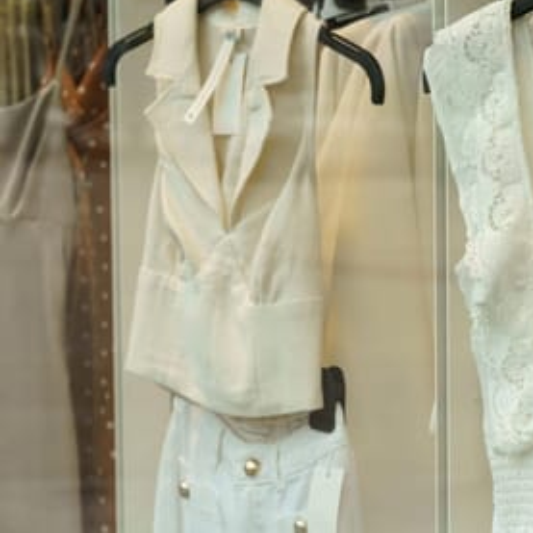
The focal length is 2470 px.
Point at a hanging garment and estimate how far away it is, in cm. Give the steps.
Location: (231, 212)
Opposite edges: (231, 412), (239, 16)
Size in pixels = √((239 - 231)² + (412 - 16)²) = 396 px
True size ≈ 42.3 cm
Distance = focal length × true size / size in pixels = 2470 × 42.3 / 396 = 263.8 cm
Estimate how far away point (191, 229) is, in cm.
264.4
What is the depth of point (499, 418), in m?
2.394
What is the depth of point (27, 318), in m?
2.977
